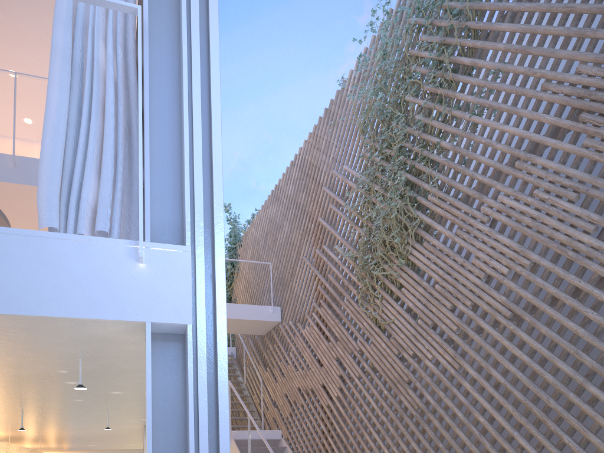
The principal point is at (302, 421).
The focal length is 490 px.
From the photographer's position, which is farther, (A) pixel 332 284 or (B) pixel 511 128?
(A) pixel 332 284

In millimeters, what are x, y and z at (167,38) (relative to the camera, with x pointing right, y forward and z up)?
(-306, 1106, 874)

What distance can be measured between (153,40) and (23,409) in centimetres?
141

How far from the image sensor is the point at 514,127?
7.97ft

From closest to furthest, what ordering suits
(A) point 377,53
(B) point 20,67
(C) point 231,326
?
(B) point 20,67 → (A) point 377,53 → (C) point 231,326

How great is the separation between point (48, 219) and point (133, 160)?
26 cm

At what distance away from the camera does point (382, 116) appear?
130 inches

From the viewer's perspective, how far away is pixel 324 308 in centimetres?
421

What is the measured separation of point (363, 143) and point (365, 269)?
3.19ft

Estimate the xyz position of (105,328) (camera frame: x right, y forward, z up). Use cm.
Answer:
(-40, 98, 19)

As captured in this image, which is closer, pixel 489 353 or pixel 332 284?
pixel 489 353

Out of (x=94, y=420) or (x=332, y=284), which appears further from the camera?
(x=332, y=284)

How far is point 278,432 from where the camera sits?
16.5ft

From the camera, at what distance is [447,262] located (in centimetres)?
278

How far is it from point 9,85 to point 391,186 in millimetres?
2785

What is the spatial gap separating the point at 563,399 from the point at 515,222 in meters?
1.78

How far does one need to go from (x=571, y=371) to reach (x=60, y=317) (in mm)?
1985

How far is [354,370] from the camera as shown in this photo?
372 centimetres

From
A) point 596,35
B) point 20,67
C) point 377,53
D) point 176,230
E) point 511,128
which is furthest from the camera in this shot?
point 377,53

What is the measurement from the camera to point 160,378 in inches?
39.9

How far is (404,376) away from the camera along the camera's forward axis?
3146 millimetres

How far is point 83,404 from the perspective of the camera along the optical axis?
1.91 meters

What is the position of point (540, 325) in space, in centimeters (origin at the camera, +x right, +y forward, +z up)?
(109, 222, 44)
